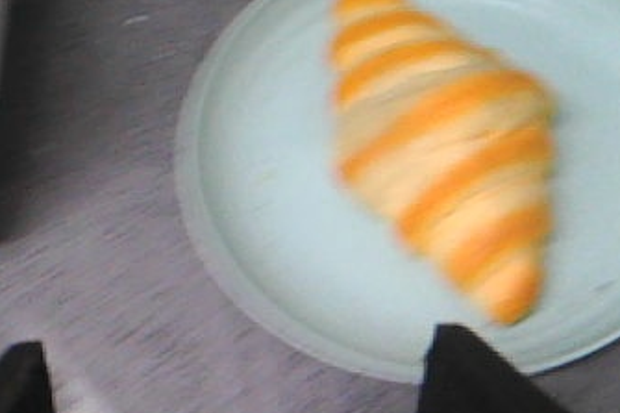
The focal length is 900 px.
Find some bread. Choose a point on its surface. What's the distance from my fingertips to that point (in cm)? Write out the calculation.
Where the fingertips would meet: pixel (245, 400), depth ~ 11.7 cm
Bread: pixel (445, 145), depth ~ 32.5 cm
Ahead = object depth - fingertip depth = 32.5 - 11.7 = 20.8 cm
Right of the fingertips ~ 7.3 cm
Down from the fingertips ~ -3.5 cm
Distance = sqrt(ahead**2 + right**2 + down**2) = sqrt(20.8**2 + 7.3**2 + (-3.5)**2) = 22.3 cm
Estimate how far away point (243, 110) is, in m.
0.39
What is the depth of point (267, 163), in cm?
37.8
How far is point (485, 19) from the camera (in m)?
0.40
